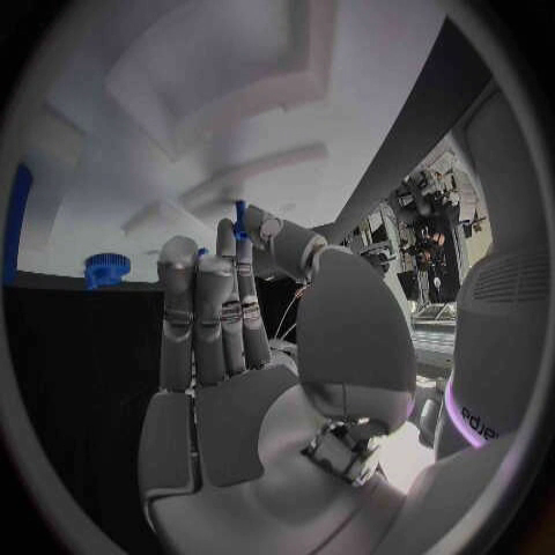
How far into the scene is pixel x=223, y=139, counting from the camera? Roughly 6.9 centimeters from the viewpoint.
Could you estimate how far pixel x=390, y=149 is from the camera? Roughly 9.8 centimeters.
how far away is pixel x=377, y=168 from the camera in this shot Roughly 12.4 centimeters from the viewpoint.
